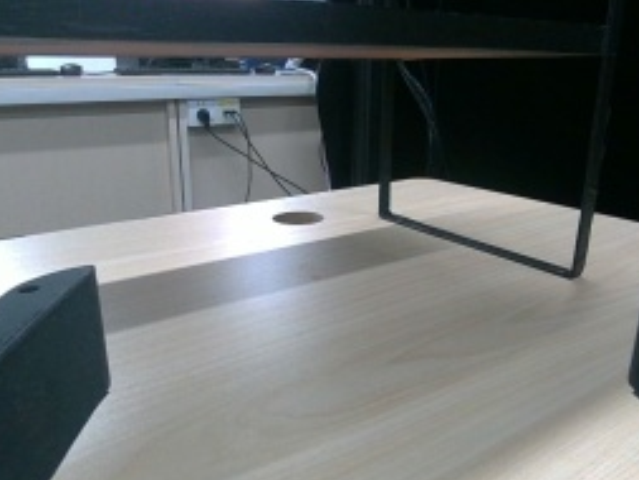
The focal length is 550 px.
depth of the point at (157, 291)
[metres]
0.37 metres
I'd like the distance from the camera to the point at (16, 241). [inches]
19 inches
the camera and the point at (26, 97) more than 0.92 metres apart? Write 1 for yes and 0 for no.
1
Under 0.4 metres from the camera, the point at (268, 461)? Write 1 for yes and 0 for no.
1
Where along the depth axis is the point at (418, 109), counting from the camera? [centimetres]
155 centimetres
